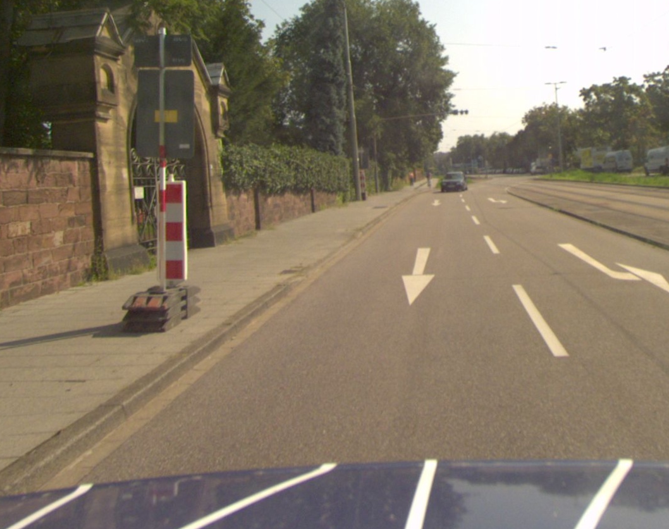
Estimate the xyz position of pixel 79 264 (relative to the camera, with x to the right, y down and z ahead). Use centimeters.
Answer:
(-356, -7, 923)

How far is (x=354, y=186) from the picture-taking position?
105ft

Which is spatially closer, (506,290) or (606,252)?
(506,290)

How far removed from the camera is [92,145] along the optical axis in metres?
9.34

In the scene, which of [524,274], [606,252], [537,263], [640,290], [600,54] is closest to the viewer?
[640,290]

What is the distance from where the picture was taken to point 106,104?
931cm

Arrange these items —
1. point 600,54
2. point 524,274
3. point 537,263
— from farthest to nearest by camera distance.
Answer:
point 600,54 > point 537,263 > point 524,274

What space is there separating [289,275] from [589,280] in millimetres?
4815

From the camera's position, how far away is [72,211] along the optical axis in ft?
29.7

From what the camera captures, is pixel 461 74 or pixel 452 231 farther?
pixel 461 74

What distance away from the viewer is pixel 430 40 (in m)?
46.9

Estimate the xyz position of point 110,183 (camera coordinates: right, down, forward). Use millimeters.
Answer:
(-3454, -1359, 9904)

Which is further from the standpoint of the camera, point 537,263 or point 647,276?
point 537,263

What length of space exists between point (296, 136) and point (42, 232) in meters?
34.5

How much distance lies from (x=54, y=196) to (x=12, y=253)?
1.02m

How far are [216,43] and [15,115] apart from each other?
416 inches

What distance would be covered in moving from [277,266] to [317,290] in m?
2.40

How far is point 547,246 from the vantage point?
12.1 metres

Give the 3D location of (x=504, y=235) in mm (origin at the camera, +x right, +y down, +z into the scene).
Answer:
(4514, -728, 14571)

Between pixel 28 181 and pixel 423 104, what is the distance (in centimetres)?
4223

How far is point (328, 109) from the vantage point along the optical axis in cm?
3598

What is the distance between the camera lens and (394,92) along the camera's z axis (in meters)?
46.3

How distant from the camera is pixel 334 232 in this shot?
15933mm
